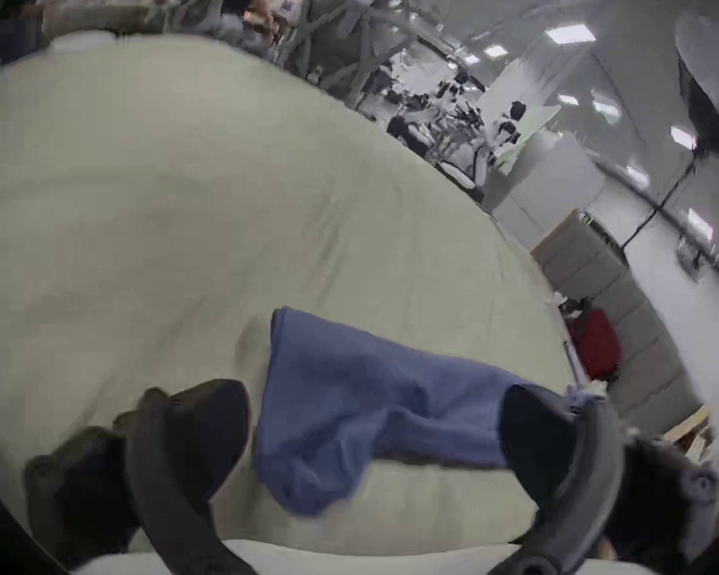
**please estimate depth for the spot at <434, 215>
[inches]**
21.3in from the camera.

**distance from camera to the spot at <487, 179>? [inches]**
It's about 129.5in away.

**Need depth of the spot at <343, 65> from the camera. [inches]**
It's about 33.6in away.

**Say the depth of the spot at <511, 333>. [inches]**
It's about 16.3in away.

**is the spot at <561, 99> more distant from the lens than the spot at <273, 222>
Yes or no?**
Yes.

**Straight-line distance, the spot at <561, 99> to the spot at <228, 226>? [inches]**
311.2in

